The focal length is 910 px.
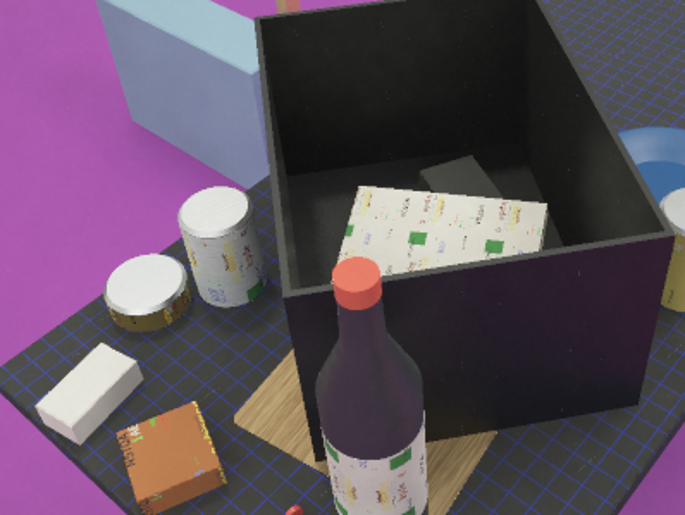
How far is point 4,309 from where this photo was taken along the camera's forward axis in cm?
198.4

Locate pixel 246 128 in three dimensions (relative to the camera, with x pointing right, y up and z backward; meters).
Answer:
(-0.209, 0.284, -2.009)

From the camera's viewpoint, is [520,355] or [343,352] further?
[520,355]

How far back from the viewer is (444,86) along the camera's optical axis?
1.038 m

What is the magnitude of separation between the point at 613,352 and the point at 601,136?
189 mm

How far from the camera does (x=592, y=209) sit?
856mm

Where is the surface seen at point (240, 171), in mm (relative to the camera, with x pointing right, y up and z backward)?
(-240, 202, -2152)

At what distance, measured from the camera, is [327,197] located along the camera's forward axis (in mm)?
1071

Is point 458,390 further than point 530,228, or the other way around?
point 530,228

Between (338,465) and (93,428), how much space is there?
300mm

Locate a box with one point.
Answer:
[171, 459]

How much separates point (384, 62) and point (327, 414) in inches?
19.42

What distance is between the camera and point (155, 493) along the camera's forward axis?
0.791m

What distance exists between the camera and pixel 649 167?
1.055 metres

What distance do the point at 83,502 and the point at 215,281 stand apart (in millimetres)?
873

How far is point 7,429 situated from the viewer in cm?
176.6

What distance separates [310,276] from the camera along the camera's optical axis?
98.4 cm

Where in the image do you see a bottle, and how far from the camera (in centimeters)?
[372,422], 62.4 centimeters

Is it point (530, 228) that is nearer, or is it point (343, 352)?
point (343, 352)
